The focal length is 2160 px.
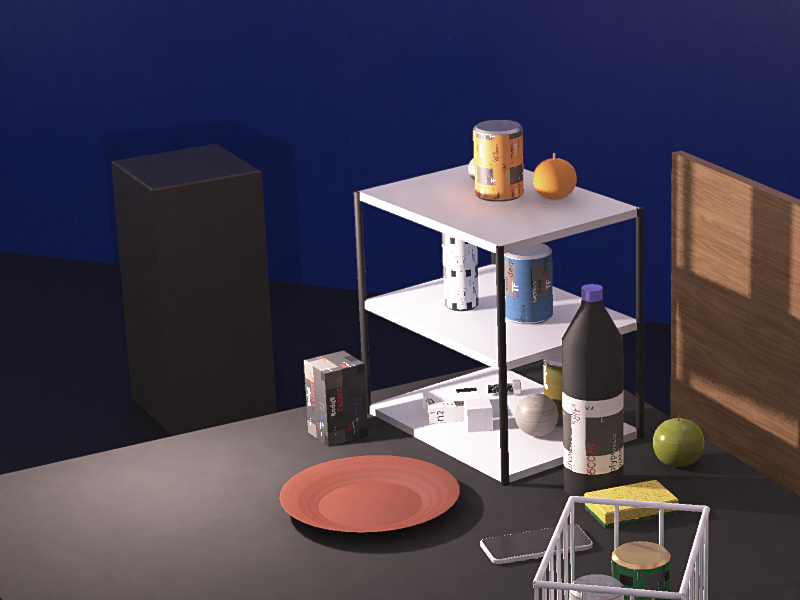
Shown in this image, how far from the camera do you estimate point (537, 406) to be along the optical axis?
329.6cm

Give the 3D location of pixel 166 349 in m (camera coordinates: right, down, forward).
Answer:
(-0.547, 0.116, 5.070)

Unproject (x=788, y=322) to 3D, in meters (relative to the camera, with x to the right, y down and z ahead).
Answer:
(0.626, 0.036, 3.487)

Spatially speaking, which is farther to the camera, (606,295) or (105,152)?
(105,152)

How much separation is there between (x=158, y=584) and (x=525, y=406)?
671mm

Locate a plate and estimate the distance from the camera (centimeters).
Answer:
[369,493], 318.1 centimeters

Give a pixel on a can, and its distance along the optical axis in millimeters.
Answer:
(498,160), 3248 millimeters

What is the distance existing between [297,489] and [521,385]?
0.515 meters

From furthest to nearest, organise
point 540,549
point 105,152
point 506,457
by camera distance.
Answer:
point 105,152 > point 506,457 > point 540,549

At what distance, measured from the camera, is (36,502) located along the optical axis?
10.517ft

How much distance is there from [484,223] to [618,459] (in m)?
0.396

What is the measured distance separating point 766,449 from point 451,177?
2.370ft

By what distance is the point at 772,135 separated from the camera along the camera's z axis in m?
5.443

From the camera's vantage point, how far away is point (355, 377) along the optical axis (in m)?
3.345

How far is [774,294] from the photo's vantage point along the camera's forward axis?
3508 mm

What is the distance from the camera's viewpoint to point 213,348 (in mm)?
5125

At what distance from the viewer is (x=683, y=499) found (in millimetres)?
3131

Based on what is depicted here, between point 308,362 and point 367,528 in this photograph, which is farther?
point 308,362

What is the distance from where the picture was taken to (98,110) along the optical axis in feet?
20.382
